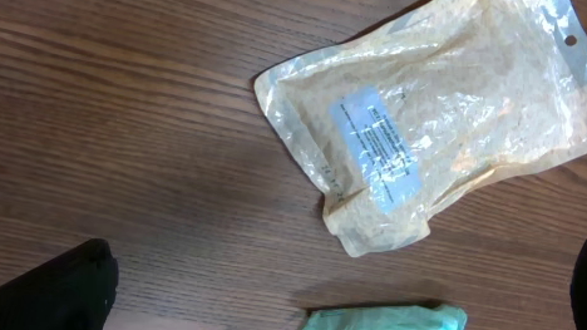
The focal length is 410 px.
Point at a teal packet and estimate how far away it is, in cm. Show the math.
Location: (410, 325)
Opposite edges: (306, 324), (464, 324)
Size in the image = 464 − 306 = 158 px
Actual size ≈ 11.2 cm
Depth = focal length × actual size / size in the image = 410 × 11.2 / 158 = 29.1 cm
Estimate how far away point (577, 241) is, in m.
0.33
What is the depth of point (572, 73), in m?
0.29
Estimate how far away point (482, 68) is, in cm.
27.1
